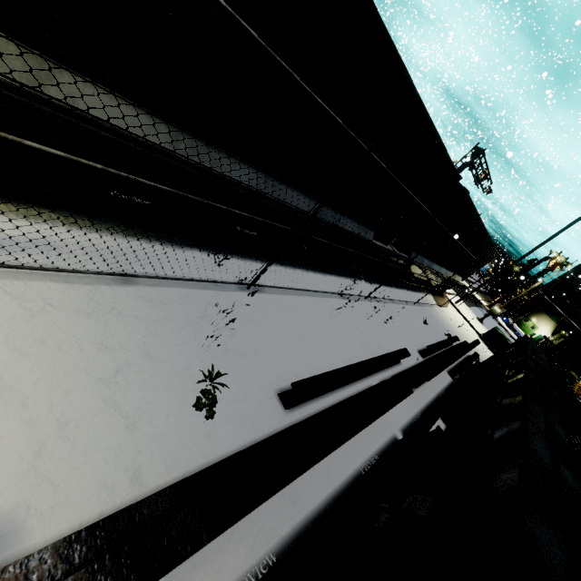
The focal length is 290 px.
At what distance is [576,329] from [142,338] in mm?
71651

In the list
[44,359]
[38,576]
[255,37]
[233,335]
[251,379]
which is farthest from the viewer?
[233,335]

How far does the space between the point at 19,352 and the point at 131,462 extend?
1.40 meters

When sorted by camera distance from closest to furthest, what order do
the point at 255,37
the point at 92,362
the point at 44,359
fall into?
the point at 255,37, the point at 44,359, the point at 92,362

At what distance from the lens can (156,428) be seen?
293cm

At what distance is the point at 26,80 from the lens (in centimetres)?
247

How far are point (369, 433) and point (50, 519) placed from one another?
441cm

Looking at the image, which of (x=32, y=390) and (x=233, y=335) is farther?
(x=233, y=335)

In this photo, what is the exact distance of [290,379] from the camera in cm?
472

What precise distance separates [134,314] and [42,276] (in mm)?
1001

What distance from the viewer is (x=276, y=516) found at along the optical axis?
3131 millimetres

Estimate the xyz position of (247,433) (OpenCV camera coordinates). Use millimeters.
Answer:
(-526, 1746, 3547)

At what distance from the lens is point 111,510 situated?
2326mm

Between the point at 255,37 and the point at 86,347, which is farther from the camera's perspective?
the point at 86,347

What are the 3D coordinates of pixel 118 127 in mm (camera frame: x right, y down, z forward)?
(-1801, -1706, 3041)

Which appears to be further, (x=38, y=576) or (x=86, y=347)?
(x=86, y=347)

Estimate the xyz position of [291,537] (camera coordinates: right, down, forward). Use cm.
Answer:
(1, 263, 309)

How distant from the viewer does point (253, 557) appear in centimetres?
275

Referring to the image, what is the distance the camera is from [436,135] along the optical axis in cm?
601

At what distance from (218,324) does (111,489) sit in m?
2.35

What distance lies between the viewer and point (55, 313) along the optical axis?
3.01 m

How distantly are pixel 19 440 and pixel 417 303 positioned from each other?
47.3 feet

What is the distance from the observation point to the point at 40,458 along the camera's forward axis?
88.8 inches
